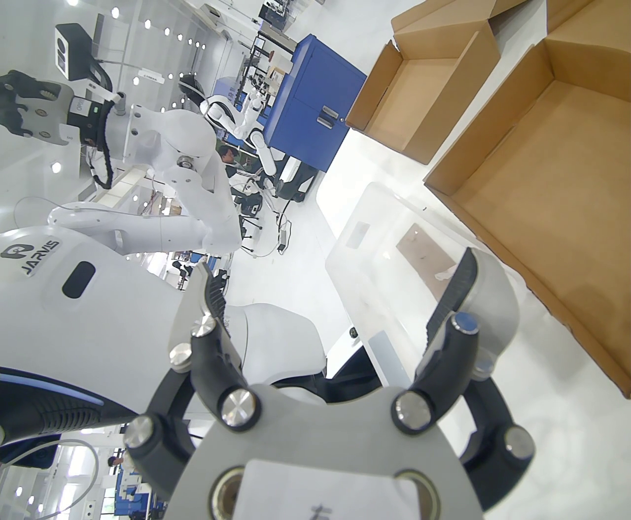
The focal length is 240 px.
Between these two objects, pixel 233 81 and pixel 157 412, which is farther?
pixel 233 81

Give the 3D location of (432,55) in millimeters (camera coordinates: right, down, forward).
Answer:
(234, -423, 498)

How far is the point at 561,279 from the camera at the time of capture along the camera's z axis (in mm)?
243

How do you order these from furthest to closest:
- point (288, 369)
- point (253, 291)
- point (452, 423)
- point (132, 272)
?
point (253, 291), point (288, 369), point (132, 272), point (452, 423)

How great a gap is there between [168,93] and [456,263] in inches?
290.45

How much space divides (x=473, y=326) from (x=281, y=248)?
3.179 meters

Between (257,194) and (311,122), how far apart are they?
10.412ft

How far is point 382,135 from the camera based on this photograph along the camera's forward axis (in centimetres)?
58.9

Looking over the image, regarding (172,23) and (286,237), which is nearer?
(286,237)

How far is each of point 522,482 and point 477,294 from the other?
1.015 ft

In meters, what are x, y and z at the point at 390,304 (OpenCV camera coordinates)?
(0.122, 0.101, 0.434)

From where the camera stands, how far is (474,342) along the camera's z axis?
0.069 metres

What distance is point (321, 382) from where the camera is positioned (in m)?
0.539

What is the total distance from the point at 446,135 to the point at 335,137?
122.6 cm

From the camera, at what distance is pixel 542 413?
22.8cm

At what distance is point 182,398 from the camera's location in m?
0.072

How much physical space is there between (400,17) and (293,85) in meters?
0.933

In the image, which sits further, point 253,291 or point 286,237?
point 253,291

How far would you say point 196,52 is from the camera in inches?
211.61

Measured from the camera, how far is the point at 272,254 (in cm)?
338.1

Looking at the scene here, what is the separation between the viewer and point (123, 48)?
148.13 inches

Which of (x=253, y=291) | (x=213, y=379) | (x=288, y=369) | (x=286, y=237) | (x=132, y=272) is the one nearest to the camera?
(x=213, y=379)

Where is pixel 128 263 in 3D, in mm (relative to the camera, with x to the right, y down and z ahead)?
(-338, 25, 384)
